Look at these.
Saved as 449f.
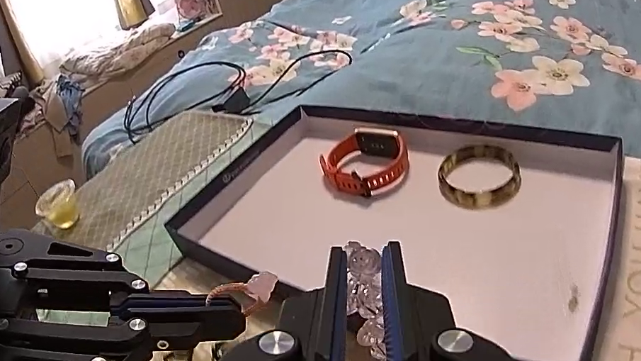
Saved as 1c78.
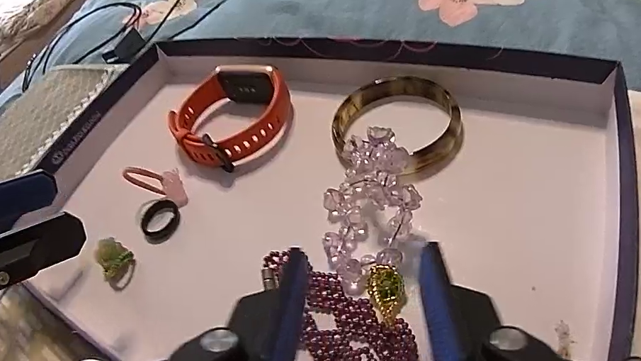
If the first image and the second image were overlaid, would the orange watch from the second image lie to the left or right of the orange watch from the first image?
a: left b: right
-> a
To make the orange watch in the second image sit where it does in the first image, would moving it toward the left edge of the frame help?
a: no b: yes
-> a
